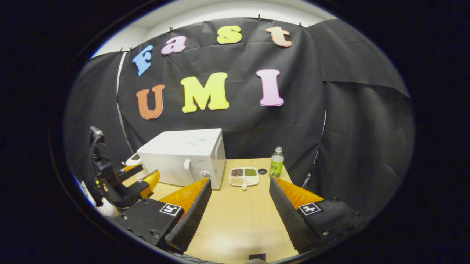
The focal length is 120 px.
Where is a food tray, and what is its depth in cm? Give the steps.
Position in the image: (239, 180)
Endpoints: (228, 178), (259, 178)
Size in pixels = 259 - 228 = 31 px
Actual size ≈ 16.4 cm
Depth = focal length * actual size / size in pixels = 120 * 16.4 / 31 = 63.5 cm
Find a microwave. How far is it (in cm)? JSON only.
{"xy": [185, 152], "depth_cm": 44.5}
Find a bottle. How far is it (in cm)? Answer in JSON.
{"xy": [278, 157], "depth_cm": 50.9}
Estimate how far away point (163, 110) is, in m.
0.790
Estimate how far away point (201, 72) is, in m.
0.715
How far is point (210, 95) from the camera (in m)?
0.781
